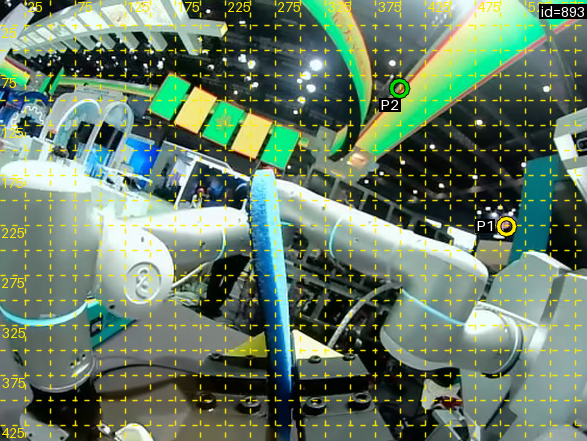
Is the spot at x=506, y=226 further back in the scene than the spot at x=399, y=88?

Yes.

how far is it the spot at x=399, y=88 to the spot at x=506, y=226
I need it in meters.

The segment joining the spot at x=399, y=88 and the spot at x=506, y=226 has a length of 5.18 m.

